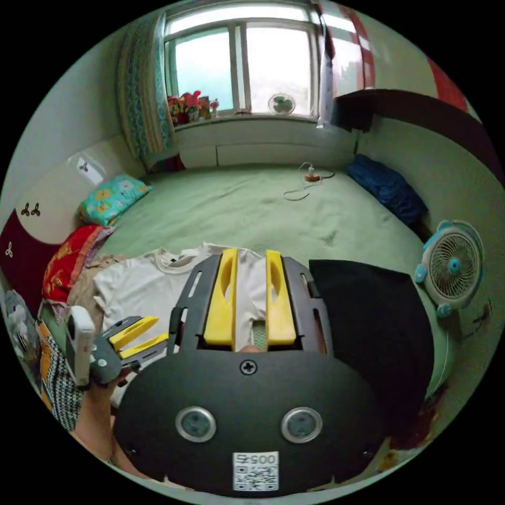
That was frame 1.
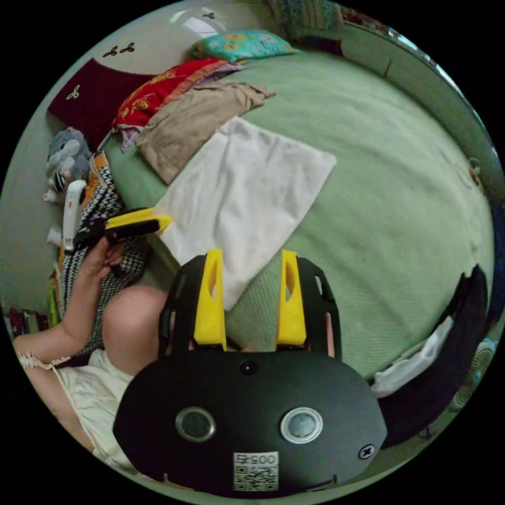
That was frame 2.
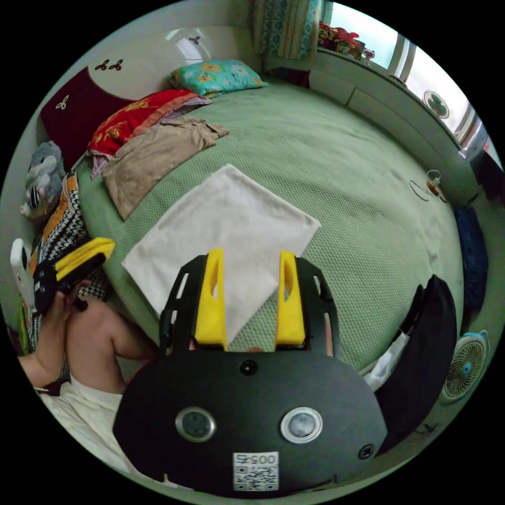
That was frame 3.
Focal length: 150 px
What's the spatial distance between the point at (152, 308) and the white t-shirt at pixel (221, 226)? 238 millimetres
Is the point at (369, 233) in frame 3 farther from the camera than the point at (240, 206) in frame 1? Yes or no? No
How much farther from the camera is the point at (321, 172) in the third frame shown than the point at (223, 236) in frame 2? 87 millimetres
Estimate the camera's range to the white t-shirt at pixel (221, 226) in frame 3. 309 millimetres
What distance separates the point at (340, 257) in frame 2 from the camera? 240 millimetres
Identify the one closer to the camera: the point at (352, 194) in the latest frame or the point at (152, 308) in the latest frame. The point at (152, 308) in the latest frame
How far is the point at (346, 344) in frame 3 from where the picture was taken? 236 millimetres
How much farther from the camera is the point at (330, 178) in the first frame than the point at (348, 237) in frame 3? 802 millimetres
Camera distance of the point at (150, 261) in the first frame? 523 millimetres
